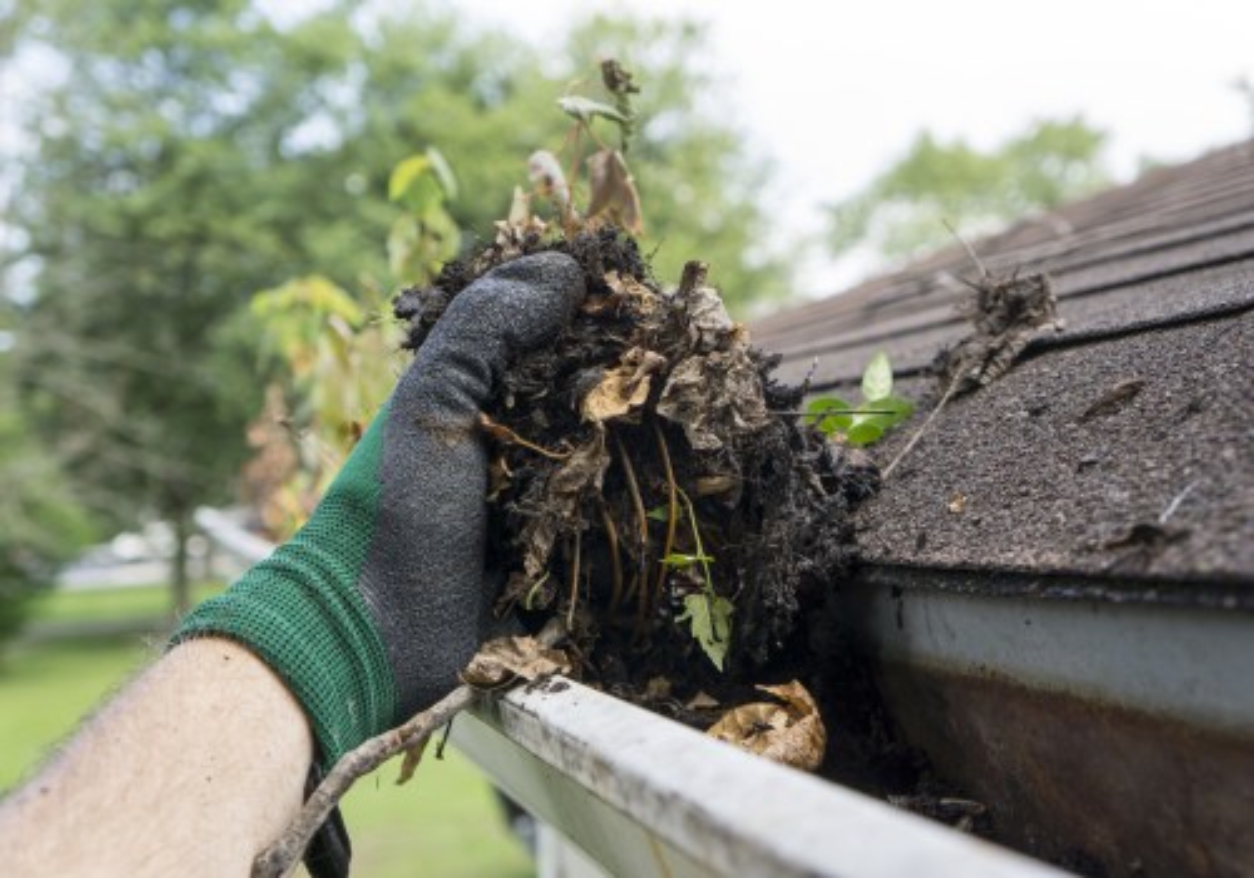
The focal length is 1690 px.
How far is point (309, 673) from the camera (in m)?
0.479
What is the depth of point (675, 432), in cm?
50.9
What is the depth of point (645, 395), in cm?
49.5
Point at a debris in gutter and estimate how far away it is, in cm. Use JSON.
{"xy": [658, 485], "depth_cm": 50.7}
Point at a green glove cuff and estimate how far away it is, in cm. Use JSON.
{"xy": [319, 613], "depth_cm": 48.9}
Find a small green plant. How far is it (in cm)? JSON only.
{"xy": [706, 598], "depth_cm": 49.7}
